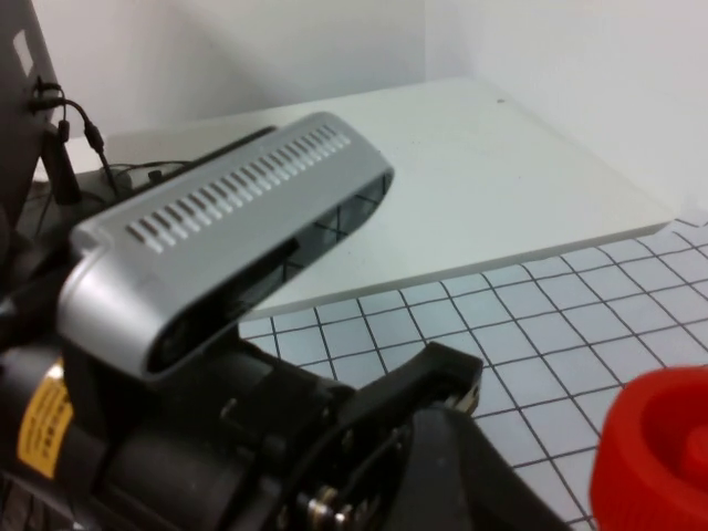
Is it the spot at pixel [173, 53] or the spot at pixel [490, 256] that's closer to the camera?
The spot at pixel [490, 256] is closer to the camera.
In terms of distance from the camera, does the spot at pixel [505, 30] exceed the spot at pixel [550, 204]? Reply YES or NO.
YES.
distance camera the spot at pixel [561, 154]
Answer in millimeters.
820 millimetres or so.
